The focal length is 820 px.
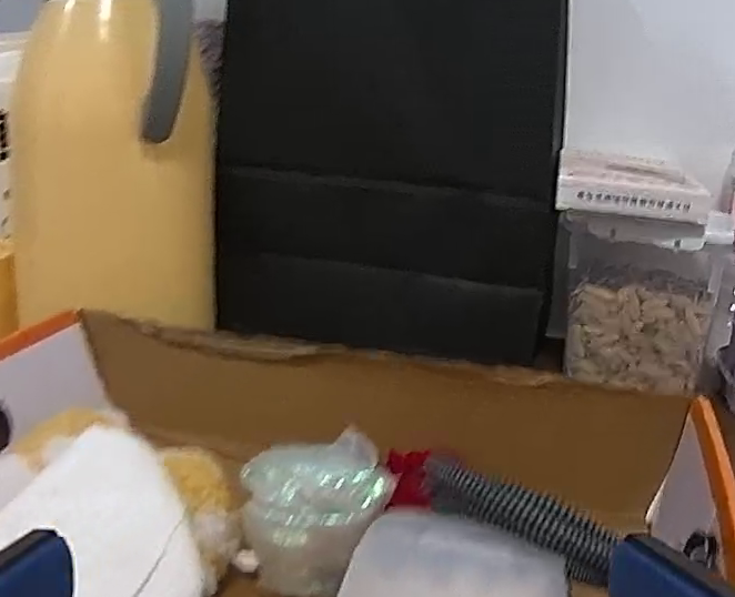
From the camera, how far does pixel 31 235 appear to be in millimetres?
501

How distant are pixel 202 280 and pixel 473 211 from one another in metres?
0.19

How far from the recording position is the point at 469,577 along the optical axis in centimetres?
21.9

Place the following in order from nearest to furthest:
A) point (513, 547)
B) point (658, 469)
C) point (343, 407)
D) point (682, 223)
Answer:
point (513, 547), point (658, 469), point (343, 407), point (682, 223)

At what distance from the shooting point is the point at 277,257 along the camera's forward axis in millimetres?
616

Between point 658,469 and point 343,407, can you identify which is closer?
point 658,469

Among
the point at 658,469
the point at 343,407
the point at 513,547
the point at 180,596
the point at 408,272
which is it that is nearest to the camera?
the point at 513,547

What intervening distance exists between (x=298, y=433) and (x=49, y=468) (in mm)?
160

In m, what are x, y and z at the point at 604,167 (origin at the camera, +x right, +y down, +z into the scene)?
(0.159, -0.089, 0.537)

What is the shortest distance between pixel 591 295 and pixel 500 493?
1.075 ft

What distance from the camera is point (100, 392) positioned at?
439 millimetres

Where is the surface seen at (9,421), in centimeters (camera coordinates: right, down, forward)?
(-17.1, 5.7, 36.7)

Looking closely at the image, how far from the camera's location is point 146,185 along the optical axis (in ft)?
1.61

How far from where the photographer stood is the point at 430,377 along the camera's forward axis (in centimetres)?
38.7

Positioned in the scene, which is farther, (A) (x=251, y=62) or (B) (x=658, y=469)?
(A) (x=251, y=62)

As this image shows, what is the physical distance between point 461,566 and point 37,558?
0.14 metres

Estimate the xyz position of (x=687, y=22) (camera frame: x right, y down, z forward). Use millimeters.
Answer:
(251, -218, 589)

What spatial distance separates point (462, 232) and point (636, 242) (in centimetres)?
12.2

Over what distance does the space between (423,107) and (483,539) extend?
0.39 m

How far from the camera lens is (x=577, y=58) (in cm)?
62.3

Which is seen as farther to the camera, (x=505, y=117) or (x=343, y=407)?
(x=505, y=117)

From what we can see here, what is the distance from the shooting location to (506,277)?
0.56 meters

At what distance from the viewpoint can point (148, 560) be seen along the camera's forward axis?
0.26 metres
